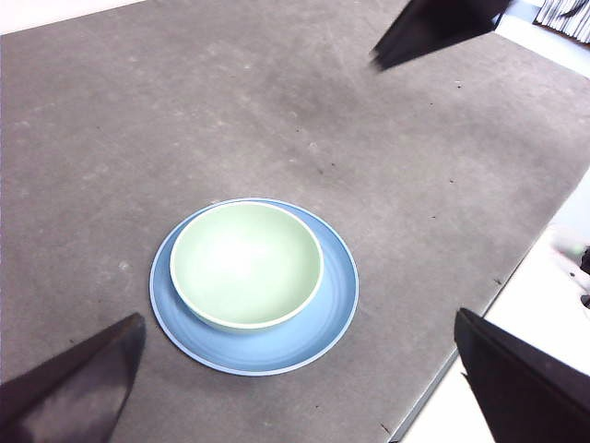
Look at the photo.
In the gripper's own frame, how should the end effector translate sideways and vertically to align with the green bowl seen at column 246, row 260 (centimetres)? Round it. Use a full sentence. The alignment correction needed for the green bowl seen at column 246, row 260 in the gripper's own frame is 6 cm left and 12 cm down.
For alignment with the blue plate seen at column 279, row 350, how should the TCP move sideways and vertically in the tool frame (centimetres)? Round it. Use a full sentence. To point right at the blue plate, I need to shift 2 cm left and 17 cm down.
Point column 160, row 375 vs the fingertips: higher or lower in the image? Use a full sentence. Point column 160, row 375 is lower in the image.
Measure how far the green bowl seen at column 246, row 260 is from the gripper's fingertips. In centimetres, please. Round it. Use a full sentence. Distance from the claw tips to the green bowl is estimated at 32 cm.
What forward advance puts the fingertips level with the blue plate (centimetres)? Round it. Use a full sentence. The approach-axis offset between the TCP and the blue plate is 21 cm.
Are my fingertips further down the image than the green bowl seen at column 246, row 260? Yes.
